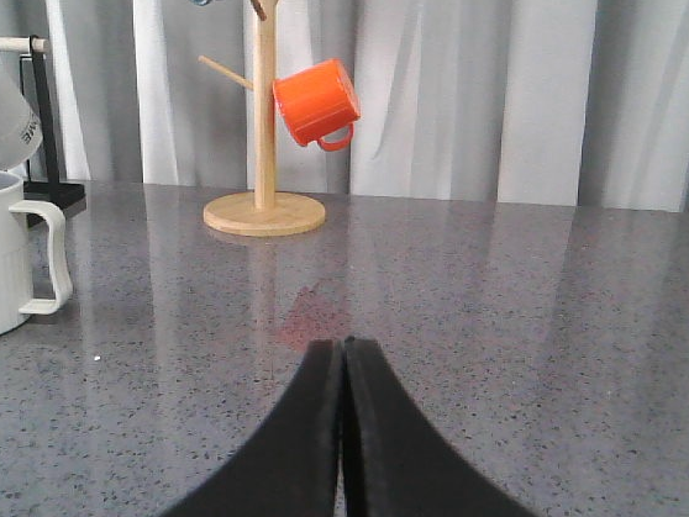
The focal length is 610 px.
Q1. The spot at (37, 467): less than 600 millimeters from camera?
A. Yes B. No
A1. A

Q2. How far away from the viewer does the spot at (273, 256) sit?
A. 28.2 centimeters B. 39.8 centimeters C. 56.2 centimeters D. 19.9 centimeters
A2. C

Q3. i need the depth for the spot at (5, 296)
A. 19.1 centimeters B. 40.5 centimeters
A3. B

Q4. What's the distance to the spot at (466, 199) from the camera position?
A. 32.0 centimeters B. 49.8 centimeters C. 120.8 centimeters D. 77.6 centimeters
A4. D

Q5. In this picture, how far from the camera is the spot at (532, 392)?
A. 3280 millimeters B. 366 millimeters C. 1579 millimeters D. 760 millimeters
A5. B

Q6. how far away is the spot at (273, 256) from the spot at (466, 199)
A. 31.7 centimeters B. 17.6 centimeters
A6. A

